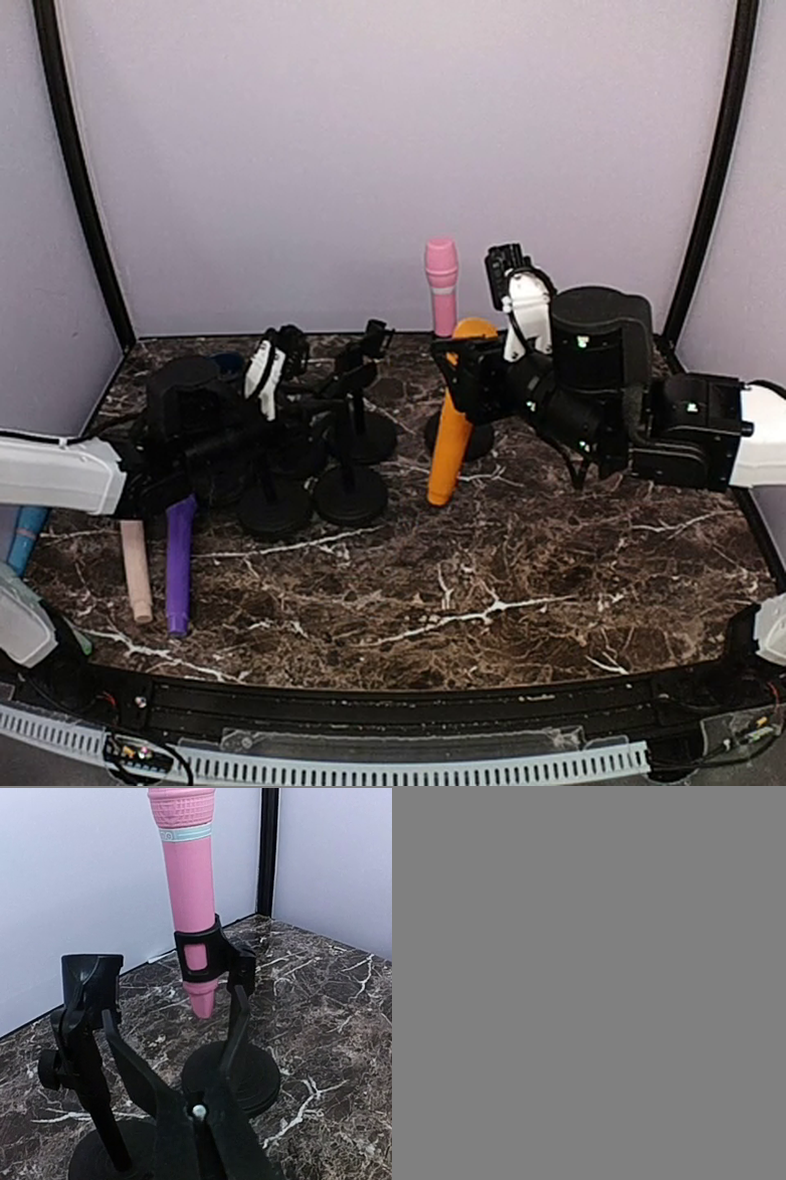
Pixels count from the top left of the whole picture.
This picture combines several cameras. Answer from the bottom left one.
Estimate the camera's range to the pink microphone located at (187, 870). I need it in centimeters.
around 22.8 cm
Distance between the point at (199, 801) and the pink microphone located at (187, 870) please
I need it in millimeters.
around 49 mm
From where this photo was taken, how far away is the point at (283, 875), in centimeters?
around 80.6 cm
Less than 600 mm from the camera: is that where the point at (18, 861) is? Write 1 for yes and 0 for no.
1
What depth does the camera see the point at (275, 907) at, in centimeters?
around 86.2 cm
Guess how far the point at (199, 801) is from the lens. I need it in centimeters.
around 19.8 cm
